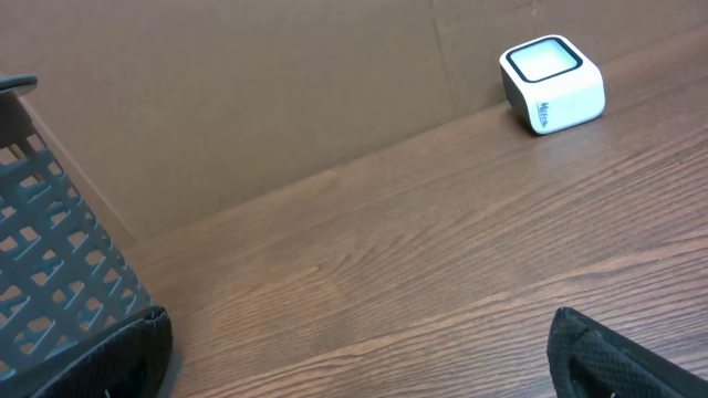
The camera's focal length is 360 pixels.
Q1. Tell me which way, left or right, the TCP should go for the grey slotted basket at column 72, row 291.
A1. Left.

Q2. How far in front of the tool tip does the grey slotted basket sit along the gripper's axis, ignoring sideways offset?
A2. Roughly 0.130 metres.

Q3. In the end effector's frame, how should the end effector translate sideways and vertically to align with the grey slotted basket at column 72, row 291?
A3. 0.204 metres left; 0.100 metres down.

